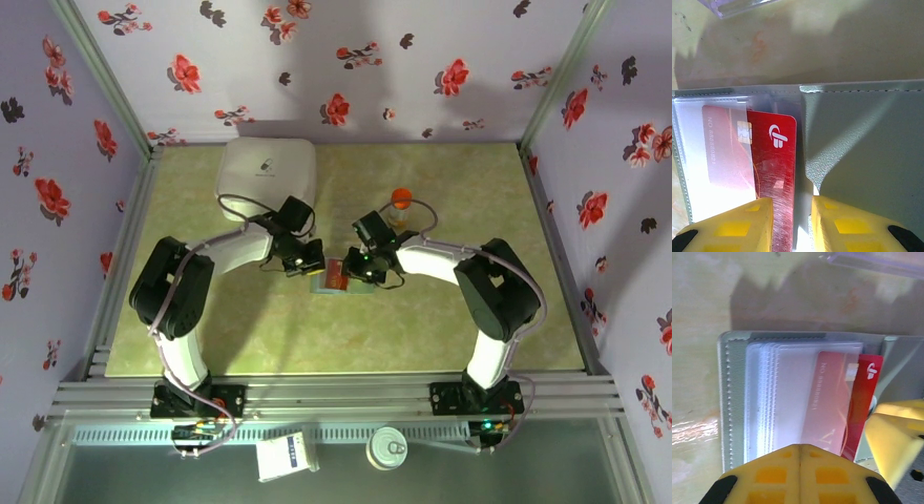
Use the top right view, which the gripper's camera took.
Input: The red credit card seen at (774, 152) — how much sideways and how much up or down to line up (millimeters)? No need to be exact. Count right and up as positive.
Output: [-8, 23]
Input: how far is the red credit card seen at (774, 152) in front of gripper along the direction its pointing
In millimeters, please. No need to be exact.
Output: 9
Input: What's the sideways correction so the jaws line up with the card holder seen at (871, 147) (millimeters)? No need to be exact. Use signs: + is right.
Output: 29
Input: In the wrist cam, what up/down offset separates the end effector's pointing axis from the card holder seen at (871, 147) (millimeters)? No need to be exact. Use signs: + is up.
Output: 33
